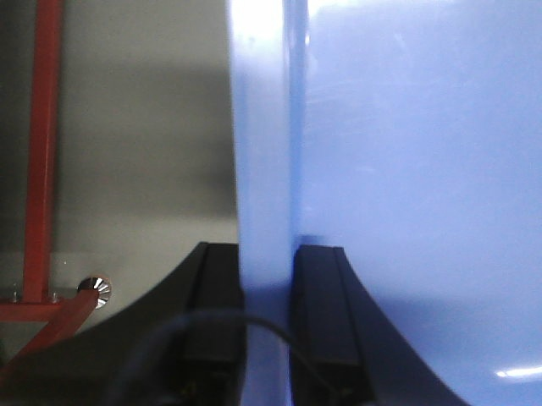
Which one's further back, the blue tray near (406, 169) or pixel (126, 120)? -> pixel (126, 120)
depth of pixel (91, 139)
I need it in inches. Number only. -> 36.8
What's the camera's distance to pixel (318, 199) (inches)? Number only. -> 6.3
